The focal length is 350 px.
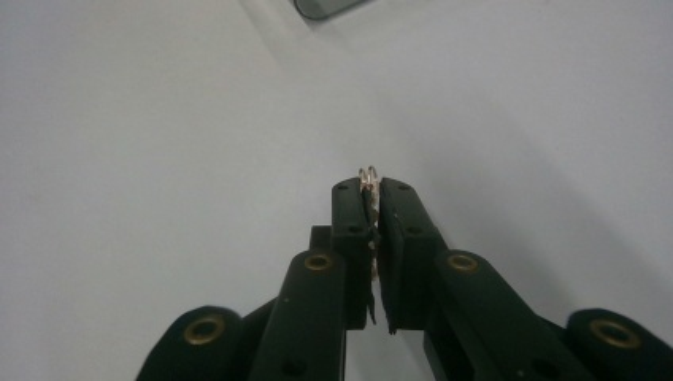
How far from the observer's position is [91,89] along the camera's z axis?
0.185 meters

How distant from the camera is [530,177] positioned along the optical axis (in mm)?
138

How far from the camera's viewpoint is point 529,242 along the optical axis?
0.128 m

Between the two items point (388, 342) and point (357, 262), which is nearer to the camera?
point (357, 262)

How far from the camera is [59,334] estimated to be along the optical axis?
133 mm

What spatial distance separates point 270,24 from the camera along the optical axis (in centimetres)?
19.1

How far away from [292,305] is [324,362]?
0.014 meters

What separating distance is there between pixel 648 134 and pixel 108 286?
0.751ft

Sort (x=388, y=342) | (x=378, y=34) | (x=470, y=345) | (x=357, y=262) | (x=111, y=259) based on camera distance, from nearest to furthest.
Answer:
(x=470, y=345), (x=357, y=262), (x=388, y=342), (x=111, y=259), (x=378, y=34)

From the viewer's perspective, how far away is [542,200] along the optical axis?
0.440 ft

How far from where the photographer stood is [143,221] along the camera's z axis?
149 mm

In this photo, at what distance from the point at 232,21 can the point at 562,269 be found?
201 millimetres

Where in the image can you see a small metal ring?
(367, 172)

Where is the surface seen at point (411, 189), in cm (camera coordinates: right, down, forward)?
(2.2, 0.0, 9.8)

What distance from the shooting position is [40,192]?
0.161 m

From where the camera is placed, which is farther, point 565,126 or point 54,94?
point 54,94

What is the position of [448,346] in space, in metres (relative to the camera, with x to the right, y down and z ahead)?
(0.022, 0.030, 0.067)

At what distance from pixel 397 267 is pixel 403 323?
1.4 centimetres
